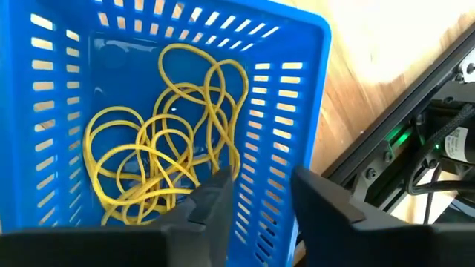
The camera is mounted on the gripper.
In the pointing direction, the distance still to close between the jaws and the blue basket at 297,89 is 0.022 metres.
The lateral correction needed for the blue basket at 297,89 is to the right.
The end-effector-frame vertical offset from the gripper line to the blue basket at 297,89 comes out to 0.035 metres up.
